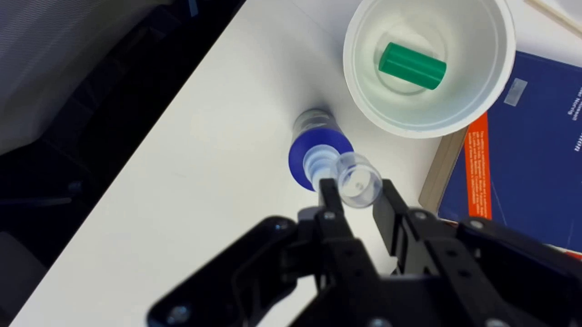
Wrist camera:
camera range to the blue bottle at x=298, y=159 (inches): 10
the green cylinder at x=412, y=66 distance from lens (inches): 13
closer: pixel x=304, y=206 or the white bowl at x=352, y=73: white bowl at x=352, y=73
